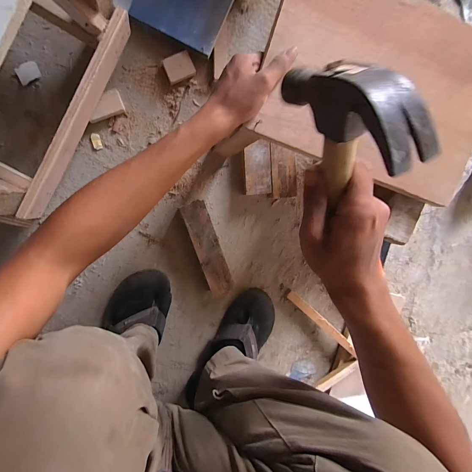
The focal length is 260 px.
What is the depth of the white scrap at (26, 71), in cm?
49.1
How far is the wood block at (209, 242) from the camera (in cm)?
55.6
